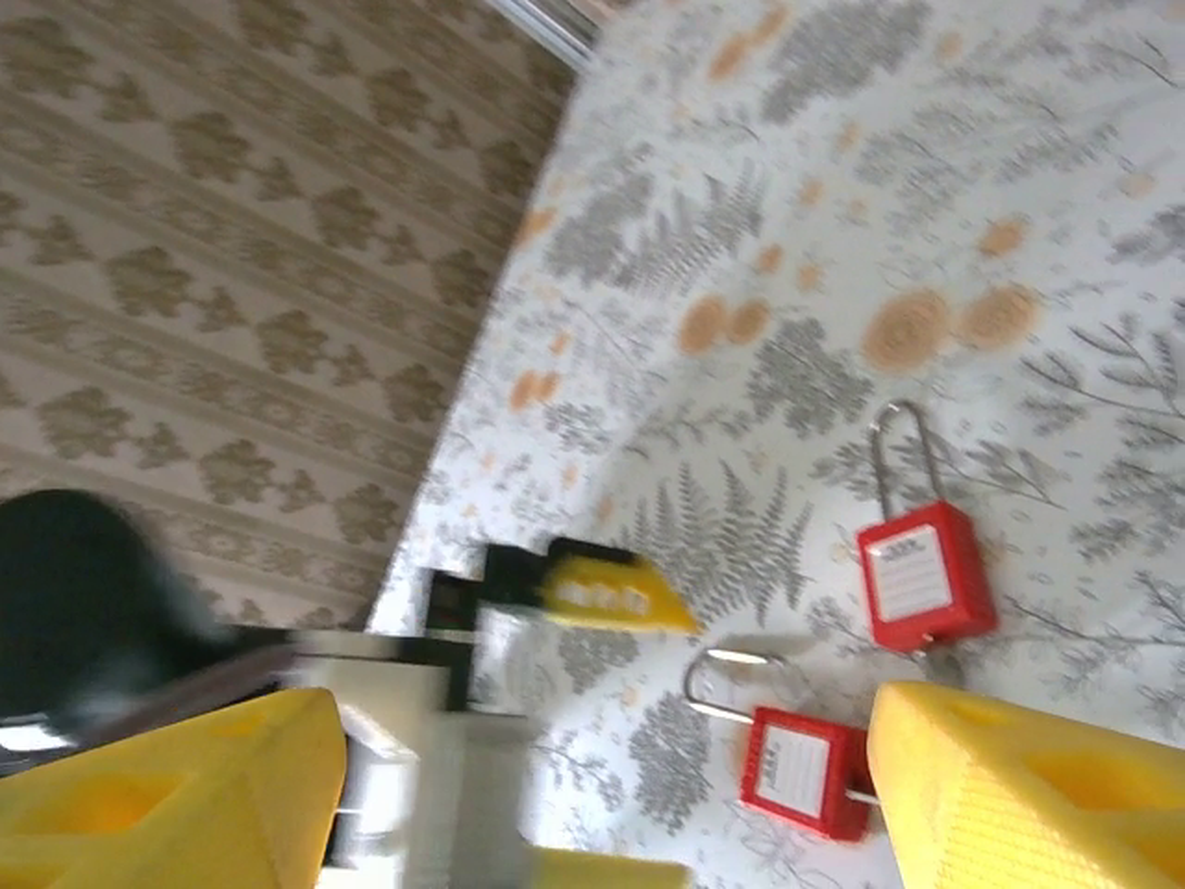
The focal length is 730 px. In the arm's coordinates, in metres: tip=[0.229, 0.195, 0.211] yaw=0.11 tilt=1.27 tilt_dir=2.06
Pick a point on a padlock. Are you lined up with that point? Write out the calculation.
Padlock: at (919, 556)
Where the gripper would land if it went straight down: (1180, 851)
Error right in the picture ≈ -0.033 m
Error up in the picture ≈ 0.095 m
Picture right, in the arm's axes = (cos(yaw), sin(yaw)) = (cos(0.11), sin(0.11)) = (0.994, 0.110)
Picture up, in the arm's axes = (-sin(yaw), cos(yaw)) = (-0.110, 0.994)
Move = error right × picture right + error up × picture up = -0.033 × (0.994, 0.110) + 0.095 × (-0.110, 0.994) = (-0.043, 0.091) m
Target = tip + move = (0.229, 0.195) + (-0.043, 0.091) = (0.186, 0.286) m
Length of the move = √((-0.043)² + 0.091²) = 0.101 m
Lined up (within 0.02 m)? 0.101 ≥ 0.02, so no
